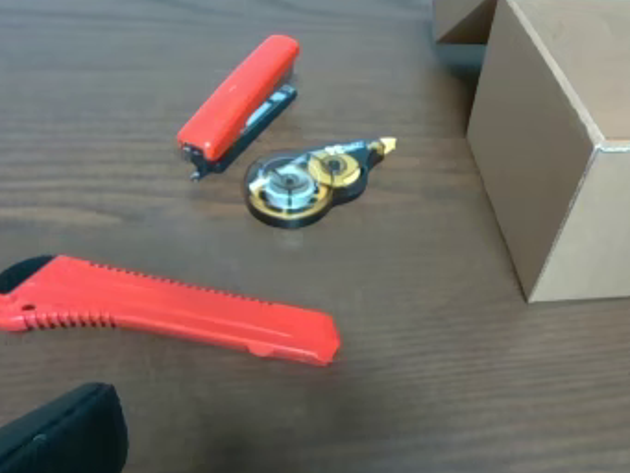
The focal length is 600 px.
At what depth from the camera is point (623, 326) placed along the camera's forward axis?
10.85 inches

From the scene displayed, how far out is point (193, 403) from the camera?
0.249 meters

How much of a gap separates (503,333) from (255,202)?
0.139 meters

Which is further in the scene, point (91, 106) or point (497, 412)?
point (91, 106)

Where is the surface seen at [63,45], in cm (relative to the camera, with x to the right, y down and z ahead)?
(-17.0, -13.2, 43.0)

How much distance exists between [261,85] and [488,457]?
0.226 meters

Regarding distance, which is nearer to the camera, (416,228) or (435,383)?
(435,383)

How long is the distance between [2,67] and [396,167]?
263 mm

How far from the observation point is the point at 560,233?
248 millimetres

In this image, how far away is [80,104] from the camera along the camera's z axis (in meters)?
0.383

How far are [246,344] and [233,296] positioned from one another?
0.076 feet

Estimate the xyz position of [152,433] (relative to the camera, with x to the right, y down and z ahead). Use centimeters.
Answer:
(-6.0, 7.4, 24.1)

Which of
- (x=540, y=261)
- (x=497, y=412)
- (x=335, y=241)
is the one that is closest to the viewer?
(x=497, y=412)

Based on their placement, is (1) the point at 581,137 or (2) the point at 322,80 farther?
(2) the point at 322,80

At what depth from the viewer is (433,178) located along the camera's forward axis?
13.65 inches

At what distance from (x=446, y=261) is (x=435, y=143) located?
3.86 inches

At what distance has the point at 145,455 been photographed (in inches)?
9.24

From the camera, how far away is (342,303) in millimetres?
283

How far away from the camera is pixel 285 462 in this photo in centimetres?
23.2

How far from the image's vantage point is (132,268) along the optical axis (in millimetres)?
296

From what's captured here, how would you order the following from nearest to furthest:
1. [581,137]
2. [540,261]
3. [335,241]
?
[581,137]
[540,261]
[335,241]

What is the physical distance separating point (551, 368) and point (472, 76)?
0.795ft

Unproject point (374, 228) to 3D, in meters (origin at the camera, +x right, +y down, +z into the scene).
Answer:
(0.032, -0.005, 0.317)
